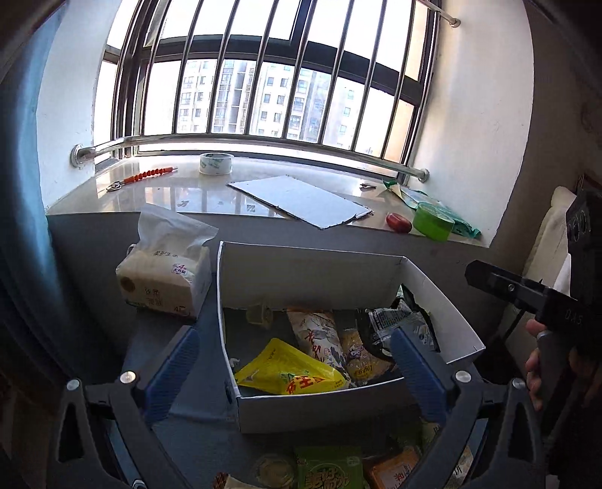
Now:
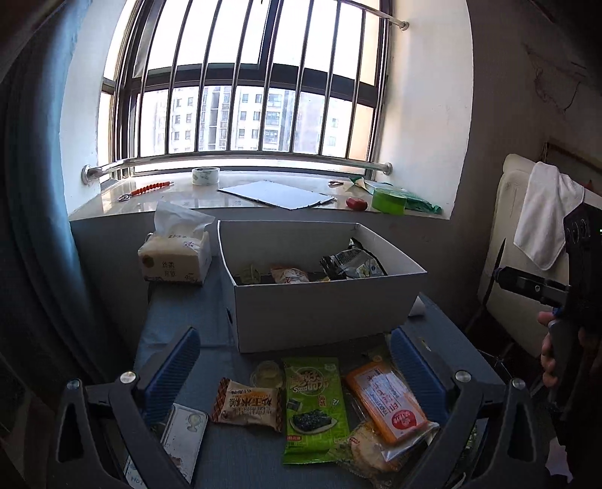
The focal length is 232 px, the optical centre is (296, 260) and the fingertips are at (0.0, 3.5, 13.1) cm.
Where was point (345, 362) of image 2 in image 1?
[370, 448]
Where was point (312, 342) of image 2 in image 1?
[334, 424]
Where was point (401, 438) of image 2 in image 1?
out of view
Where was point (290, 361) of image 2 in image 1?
[305, 453]
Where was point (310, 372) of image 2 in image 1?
[328, 469]
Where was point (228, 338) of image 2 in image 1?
[225, 410]
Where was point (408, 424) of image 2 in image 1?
out of view
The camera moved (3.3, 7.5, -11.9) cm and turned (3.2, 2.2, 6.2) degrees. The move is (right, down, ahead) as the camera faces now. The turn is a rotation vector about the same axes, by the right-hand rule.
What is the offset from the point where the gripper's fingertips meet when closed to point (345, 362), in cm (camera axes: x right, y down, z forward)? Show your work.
Match in image 1: (370, 448)
Lens distortion: too large to triangulate
Estimated depth ≈ 30.8 cm
Right of the camera ≈ 7.1 cm
Down from the camera ≈ 14.7 cm
Offset = (right, down, depth) - fingertips = (7.1, 14.7, 30.8) - (0.0, 3.5, 13.1) = (7.1, 11.2, 17.7) cm
Between the fingers? no
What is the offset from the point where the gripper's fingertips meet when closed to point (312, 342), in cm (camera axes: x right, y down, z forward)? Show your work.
Match in image 1: (334, 424)
Lens distortion: too large to triangulate
Estimated depth ≈ 32.9 cm
Right of the camera ≈ 2.4 cm
Down from the camera ≈ 12.2 cm
Offset = (right, down, depth) - fingertips = (2.4, 12.2, 32.9) - (0.0, 3.5, 13.1) = (2.4, 8.7, 19.8) cm
Between the fingers? no
